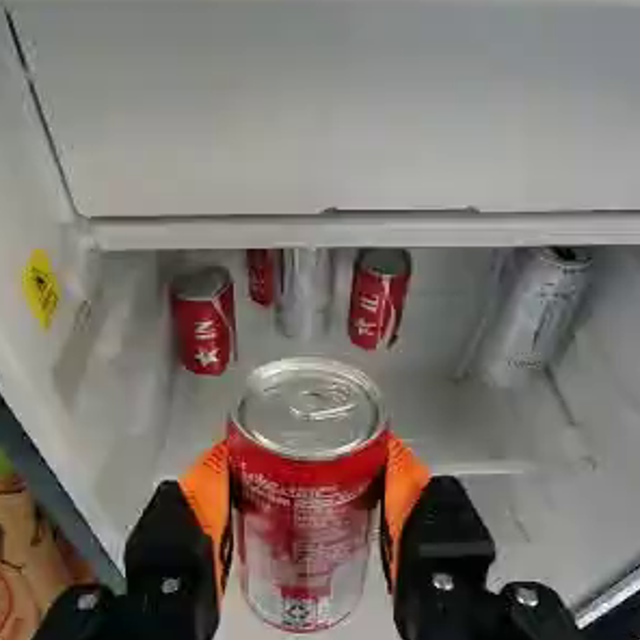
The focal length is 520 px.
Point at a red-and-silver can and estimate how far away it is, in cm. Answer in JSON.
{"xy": [308, 427], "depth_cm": 17.1}
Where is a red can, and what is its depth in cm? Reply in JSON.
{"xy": [202, 292], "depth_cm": 46.4}
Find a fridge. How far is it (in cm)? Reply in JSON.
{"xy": [52, 70], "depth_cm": 20.4}
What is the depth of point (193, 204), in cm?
25.6
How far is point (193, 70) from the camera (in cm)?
20.7
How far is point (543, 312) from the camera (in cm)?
44.5
